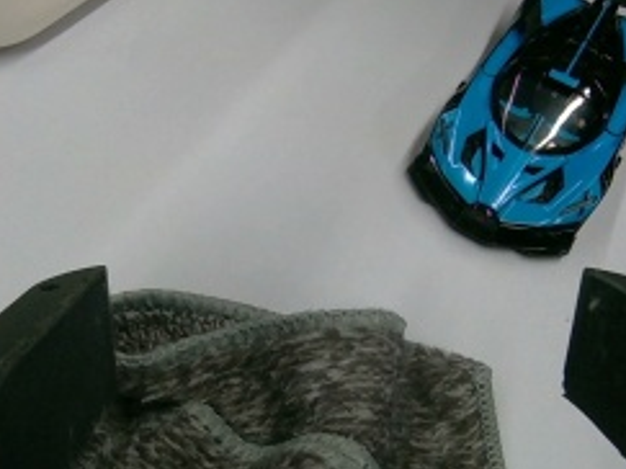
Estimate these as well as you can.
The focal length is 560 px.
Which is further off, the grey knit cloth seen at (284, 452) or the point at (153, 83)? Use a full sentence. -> Between the grey knit cloth seen at (284, 452) and the point at (153, 83), the more distant from the lens is the point at (153, 83).
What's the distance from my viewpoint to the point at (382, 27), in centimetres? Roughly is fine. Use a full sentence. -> The point at (382, 27) has a depth from the camera of 28 cm.
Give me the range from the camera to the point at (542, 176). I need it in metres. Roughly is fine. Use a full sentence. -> The point at (542, 176) lies at roughly 0.21 m from the camera.
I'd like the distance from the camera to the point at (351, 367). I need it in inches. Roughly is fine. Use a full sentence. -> The z-distance from the camera to the point at (351, 367) is 5 in.
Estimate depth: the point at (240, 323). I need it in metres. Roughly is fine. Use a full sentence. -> The point at (240, 323) is at a depth of 0.15 m.
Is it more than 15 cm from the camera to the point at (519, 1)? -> yes
